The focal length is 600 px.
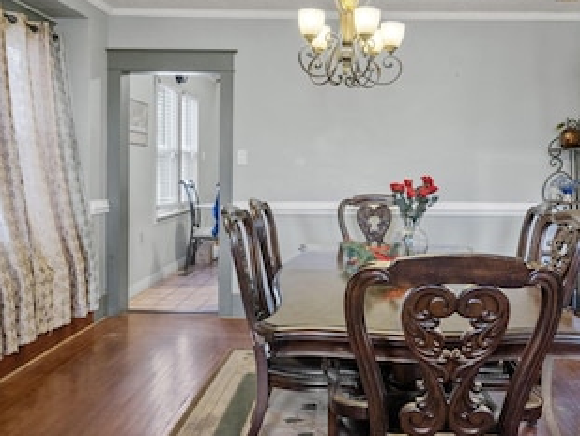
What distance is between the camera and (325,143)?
485 centimetres

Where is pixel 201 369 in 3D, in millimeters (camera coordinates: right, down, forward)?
(-510, 896, 3730)

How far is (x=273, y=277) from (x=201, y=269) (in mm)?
4521

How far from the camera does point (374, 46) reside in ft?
9.86

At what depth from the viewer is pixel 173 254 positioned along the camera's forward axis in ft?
23.3

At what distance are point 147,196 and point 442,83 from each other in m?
3.18

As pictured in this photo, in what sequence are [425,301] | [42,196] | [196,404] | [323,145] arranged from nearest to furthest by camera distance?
[425,301] → [196,404] → [42,196] → [323,145]

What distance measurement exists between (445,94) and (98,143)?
9.16ft

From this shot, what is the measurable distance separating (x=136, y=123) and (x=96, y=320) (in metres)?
1.91

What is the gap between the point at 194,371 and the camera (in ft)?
12.2

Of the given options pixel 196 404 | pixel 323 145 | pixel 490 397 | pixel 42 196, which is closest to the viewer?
pixel 490 397

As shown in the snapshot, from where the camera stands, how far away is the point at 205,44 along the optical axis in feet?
16.0

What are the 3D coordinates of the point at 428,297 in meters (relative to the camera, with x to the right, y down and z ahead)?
(0.33, 0.19, 1.40)

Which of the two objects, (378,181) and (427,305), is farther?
(378,181)

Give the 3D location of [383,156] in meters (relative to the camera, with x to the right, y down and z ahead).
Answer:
(0.78, -0.50, 4.79)

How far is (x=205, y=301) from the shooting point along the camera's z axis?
560 centimetres

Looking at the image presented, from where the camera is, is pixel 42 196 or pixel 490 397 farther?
pixel 42 196

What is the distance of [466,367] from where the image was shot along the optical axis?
4.81ft

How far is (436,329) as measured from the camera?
145 centimetres

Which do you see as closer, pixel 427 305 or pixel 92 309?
pixel 427 305

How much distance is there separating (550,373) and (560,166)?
272cm

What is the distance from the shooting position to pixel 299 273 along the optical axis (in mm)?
2862

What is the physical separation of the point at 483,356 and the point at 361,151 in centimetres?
348
